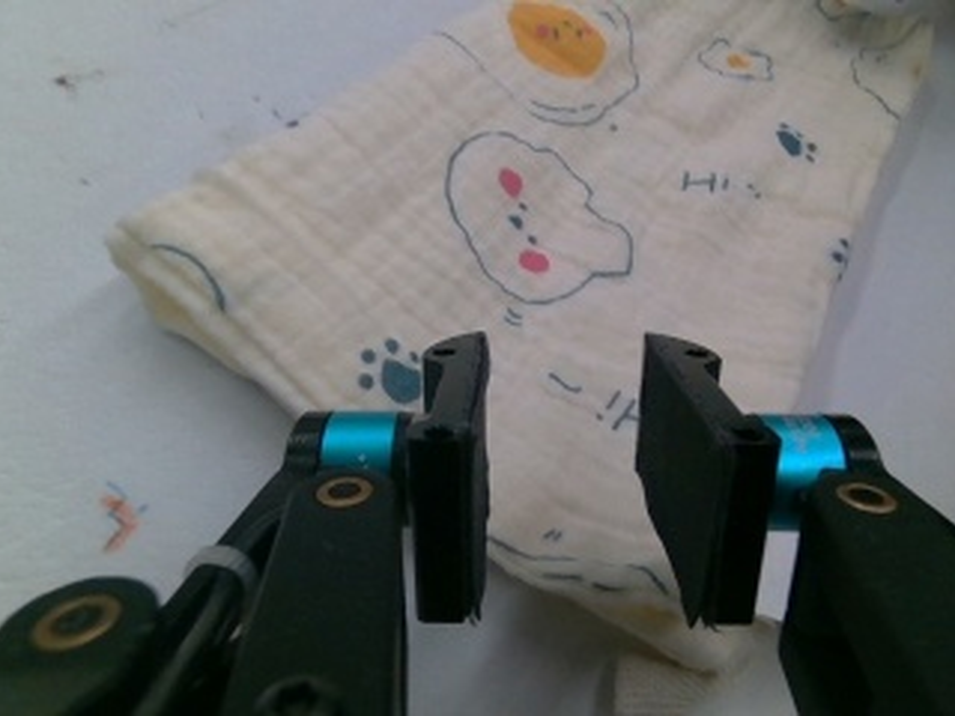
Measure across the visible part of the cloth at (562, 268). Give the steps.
Physical size ≈ 15.5 cm
Endpoints: (226, 164), (811, 345)
Apparent size = sqrt((811 - 226)^2 + (345 - 164)^2) = 612 px
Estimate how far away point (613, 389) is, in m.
0.156
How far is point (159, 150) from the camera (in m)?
0.175
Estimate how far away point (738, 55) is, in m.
0.250
